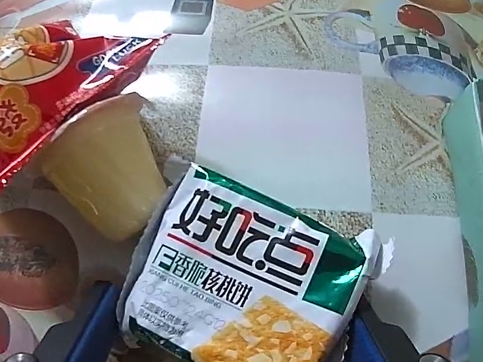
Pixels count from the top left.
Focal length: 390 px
- Split the photo with one vertical cut so the green-and-white biscuit packet located at [246, 275] and the pale jelly cup land in different parts: is the pale jelly cup in the right or left part?
- left
- If someone said the pale jelly cup is to the right of the green-and-white biscuit packet located at [246, 275] in this photo, would they be wrong?
- yes
